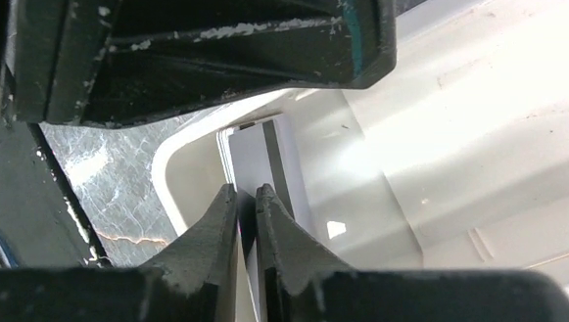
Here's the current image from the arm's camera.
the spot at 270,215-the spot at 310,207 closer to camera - The spot at 270,215.
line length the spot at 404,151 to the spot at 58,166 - 19.1 centimetres.
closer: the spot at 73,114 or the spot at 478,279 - The spot at 478,279.
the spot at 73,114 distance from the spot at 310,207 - 14.9 centimetres.
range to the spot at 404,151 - 19.0 centimetres.
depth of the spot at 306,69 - 9.8 centimetres.
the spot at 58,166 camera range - 23.7 centimetres.
